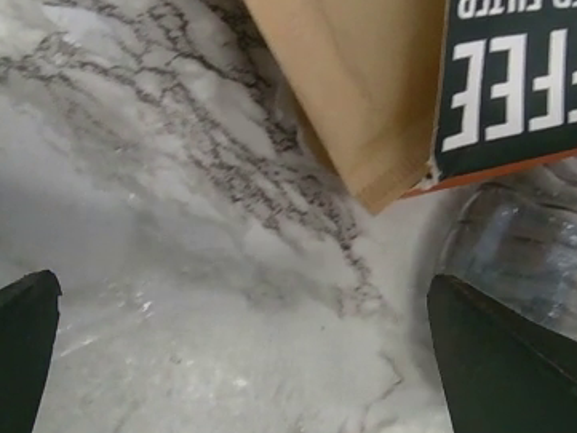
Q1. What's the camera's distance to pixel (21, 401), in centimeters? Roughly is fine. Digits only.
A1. 13

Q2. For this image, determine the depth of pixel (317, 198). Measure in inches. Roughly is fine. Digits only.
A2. 8

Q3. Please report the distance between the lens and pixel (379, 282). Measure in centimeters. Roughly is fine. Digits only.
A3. 23

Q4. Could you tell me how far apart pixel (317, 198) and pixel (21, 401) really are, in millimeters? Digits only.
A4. 112

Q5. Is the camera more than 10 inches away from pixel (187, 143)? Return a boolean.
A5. false

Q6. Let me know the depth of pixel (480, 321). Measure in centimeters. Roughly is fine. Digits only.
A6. 12

